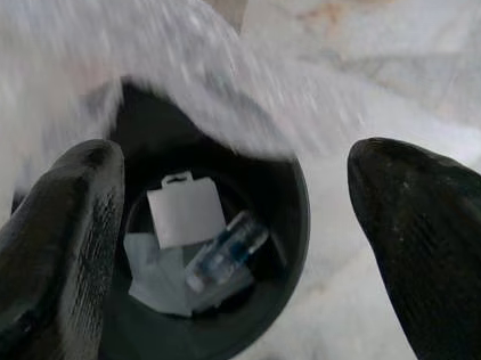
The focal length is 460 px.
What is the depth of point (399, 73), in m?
0.722
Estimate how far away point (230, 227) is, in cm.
65.2
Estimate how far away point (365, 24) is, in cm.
76.4
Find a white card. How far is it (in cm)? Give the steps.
Position in the image: (177, 207)
Opposite edges: (176, 174), (195, 243)
Span in pixels = √((195 - 176)² + (243 - 174)²) = 72 px
Actual span ≈ 10.4 cm
Distance from the camera = focal length × actual span / span in pixels = 460 × 10.4 / 72 = 66.4 cm
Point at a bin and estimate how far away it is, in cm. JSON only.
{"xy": [266, 313], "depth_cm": 41.1}
